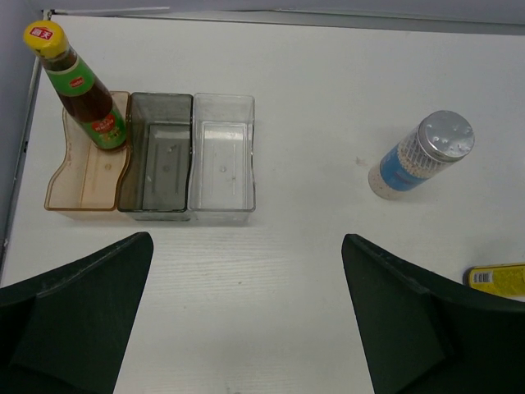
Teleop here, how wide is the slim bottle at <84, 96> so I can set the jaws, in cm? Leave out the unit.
4.3
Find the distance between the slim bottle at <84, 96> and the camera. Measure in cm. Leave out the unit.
33.6
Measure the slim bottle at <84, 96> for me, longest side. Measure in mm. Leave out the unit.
174
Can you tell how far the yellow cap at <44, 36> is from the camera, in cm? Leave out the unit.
27.6
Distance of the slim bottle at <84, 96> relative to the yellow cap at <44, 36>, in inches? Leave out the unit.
2.7
